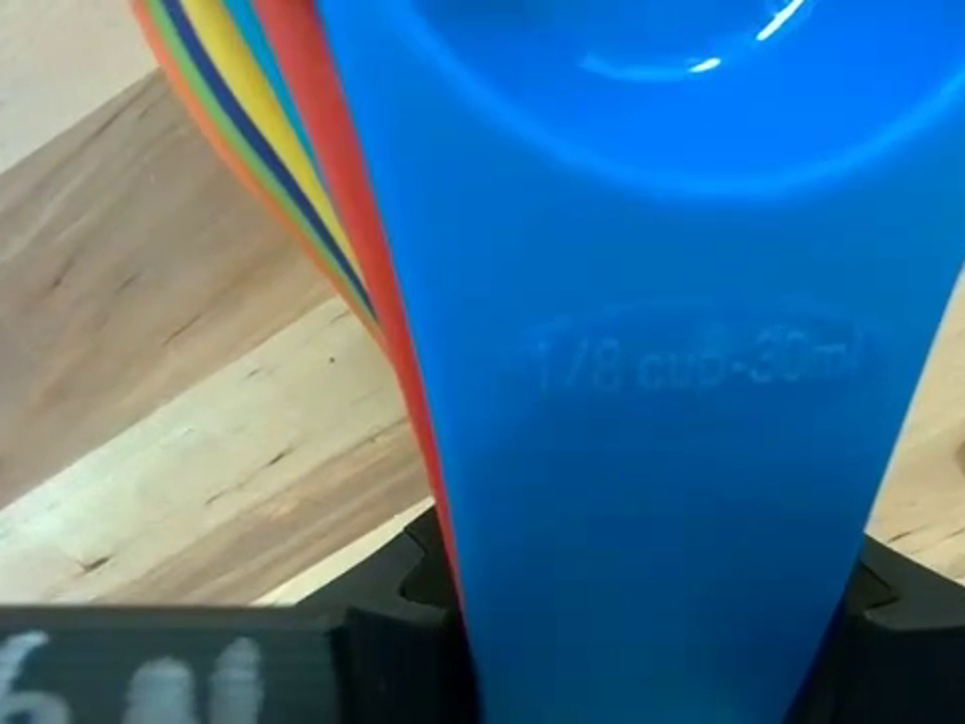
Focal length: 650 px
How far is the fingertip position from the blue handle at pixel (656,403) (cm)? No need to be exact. Around 6 cm to the blue handle at pixel (656,403).
